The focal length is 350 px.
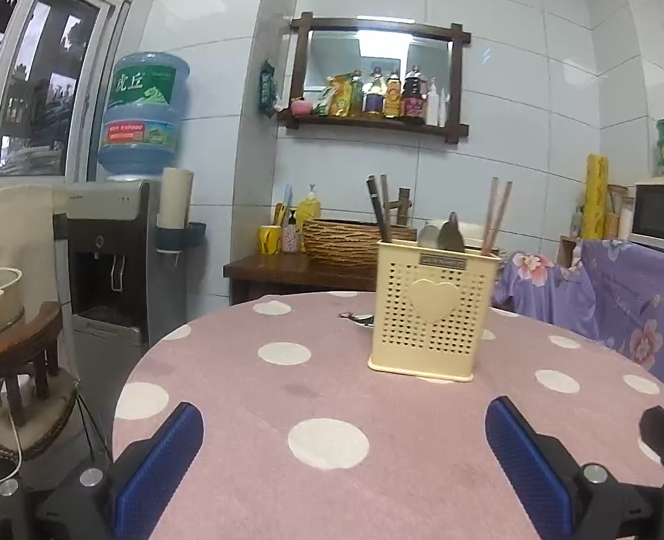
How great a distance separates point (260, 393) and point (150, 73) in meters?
0.971

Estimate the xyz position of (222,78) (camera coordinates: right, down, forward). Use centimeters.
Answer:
(-36.9, -65.4, 101.4)

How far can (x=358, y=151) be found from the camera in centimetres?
140.0

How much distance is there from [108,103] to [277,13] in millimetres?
751

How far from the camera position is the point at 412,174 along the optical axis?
1387 mm

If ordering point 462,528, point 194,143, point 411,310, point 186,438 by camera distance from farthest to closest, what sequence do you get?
point 194,143
point 411,310
point 462,528
point 186,438

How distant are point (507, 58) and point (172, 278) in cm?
164.9

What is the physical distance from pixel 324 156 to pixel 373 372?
117.8 cm

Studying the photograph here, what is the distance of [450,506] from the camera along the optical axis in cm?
19.5

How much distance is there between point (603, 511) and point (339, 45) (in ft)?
5.497

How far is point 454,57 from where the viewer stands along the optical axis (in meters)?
1.243

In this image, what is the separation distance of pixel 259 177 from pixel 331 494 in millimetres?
1230

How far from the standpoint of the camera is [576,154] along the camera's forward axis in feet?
4.129

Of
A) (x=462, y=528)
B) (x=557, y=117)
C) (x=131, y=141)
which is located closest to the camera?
(x=462, y=528)

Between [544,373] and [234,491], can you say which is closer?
[234,491]

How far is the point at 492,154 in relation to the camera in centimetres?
132.5

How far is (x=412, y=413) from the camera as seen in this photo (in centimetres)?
32.2

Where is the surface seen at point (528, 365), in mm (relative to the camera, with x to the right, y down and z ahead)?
(291, 136, 443)

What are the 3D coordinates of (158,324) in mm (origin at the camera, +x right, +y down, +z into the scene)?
(-536, 157, 969)

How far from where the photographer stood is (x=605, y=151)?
1.189 meters

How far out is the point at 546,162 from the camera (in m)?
1.292

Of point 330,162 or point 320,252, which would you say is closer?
point 320,252
